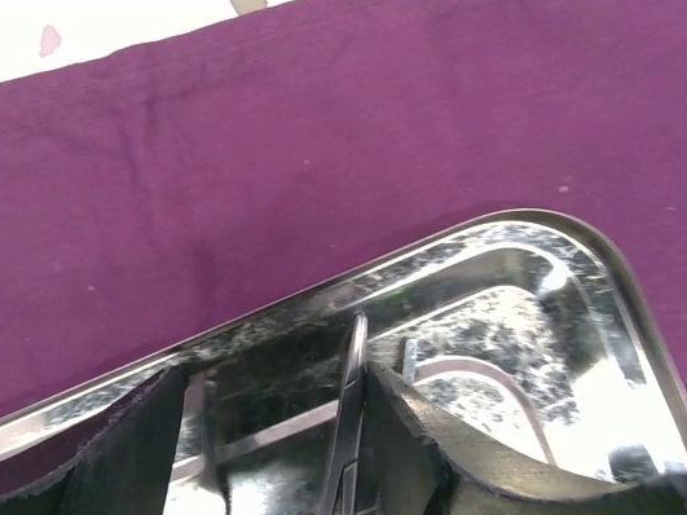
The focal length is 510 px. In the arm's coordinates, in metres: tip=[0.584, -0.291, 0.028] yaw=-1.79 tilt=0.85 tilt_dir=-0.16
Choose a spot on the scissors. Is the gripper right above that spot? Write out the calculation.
Scissors: pixel (342, 462)
Where the gripper would land: (277, 369)
Gap right in the image ≈ 0.019 m
Gap up in the image ≈ -0.027 m
Image right, in the arm's axes = (cos(yaw), sin(yaw)) = (cos(-1.79), sin(-1.79)) = (-0.217, -0.976)
Image up, in the arm's axes = (-sin(yaw), cos(yaw)) = (0.976, -0.217)
Move = gap right * image right + gap up * image up = 0.019 * (-0.217, -0.976) + (-0.027) * (0.976, -0.217) = (-0.030, -0.013) m
Target = tip + move = (0.584, -0.291) + (-0.030, -0.013) = (0.554, -0.304) m
Distance to move = sqrt((-0.030)^2 + (-0.013)^2) = 0.033 m
Lined up (within 0.02 m)? 0.033 >= 0.02, so no
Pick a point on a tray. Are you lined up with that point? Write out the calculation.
Tray: pixel (511, 316)
Where the gripper would land: (277, 369)
Gap right in the image ≈ 0.070 m
Gap up in the image ≈ 0.017 m
Image right, in the arm's axes = (cos(yaw), sin(yaw)) = (cos(-1.79), sin(-1.79)) = (-0.217, -0.976)
Image up, in the arm's axes = (-sin(yaw), cos(yaw)) = (0.976, -0.217)
Move = gap right * image right + gap up * image up = 0.070 * (-0.217, -0.976) + 0.017 * (0.976, -0.217) = (0.001, -0.072) m
Target = tip + move = (0.584, -0.291) + (0.001, -0.072) = (0.585, -0.363) m
Distance to move = sqrt(0.001^2 + (-0.072)^2) = 0.072 m
Lined up (within 0.02 m)? 0.072 >= 0.02, so no
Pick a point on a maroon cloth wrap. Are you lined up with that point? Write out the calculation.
Maroon cloth wrap: pixel (86, 214)
Where the gripper would land: (277, 369)
Gap right in the image ≈ -0.060 m
Gap up in the image ≈ 0.047 m
Image right, in the arm's axes = (cos(yaw), sin(yaw)) = (cos(-1.79), sin(-1.79)) = (-0.217, -0.976)
Image up, in the arm's axes = (-sin(yaw), cos(yaw)) = (0.976, -0.217)
Move = gap right * image right + gap up * image up = -0.060 * (-0.217, -0.976) + 0.047 * (0.976, -0.217) = (0.059, 0.048) m
Target = tip + move = (0.584, -0.291) + (0.059, 0.048) = (0.643, -0.243) m
Distance to move = sqrt(0.059^2 + 0.048^2) = 0.076 m
Lined up (within 0.02 m)? 0.076 >= 0.02, so no
